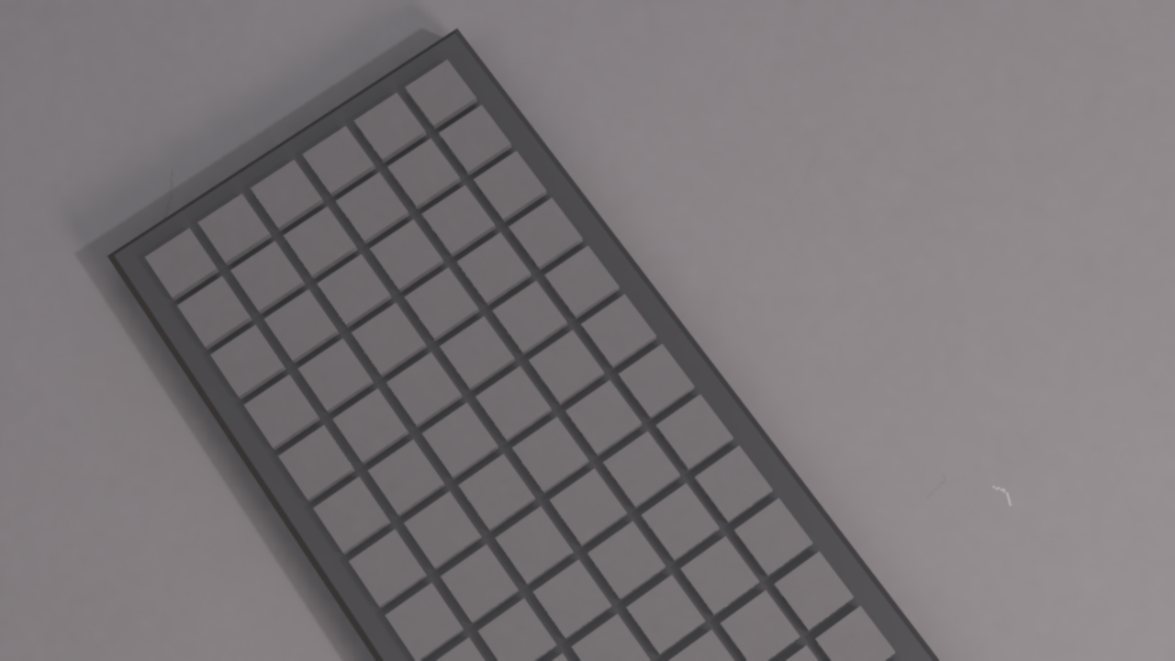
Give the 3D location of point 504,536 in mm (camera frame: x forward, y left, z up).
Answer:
(509, 24, -59)

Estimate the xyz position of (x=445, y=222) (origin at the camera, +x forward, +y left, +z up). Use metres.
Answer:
(0.537, 0.043, 0.033)

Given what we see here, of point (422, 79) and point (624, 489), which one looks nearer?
point (624, 489)

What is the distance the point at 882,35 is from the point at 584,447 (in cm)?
16.8

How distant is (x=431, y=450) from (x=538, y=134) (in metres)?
0.105

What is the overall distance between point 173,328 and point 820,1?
22.9cm

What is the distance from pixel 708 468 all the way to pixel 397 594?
96mm

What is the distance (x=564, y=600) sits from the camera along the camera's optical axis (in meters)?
0.503

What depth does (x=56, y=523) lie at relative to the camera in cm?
53.2

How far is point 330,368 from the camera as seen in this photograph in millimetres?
525

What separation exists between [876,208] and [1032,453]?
0.292 feet

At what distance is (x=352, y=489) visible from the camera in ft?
1.687

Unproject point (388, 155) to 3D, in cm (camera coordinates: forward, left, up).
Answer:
(54.5, 6.1, 5.4)

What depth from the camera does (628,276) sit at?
1.750ft

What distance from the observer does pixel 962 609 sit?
1.690 feet

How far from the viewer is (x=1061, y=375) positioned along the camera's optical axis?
1.752 feet

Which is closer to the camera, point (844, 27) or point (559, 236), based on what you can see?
point (559, 236)

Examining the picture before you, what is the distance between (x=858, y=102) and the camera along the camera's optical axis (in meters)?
0.562

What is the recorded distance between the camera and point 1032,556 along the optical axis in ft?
1.702
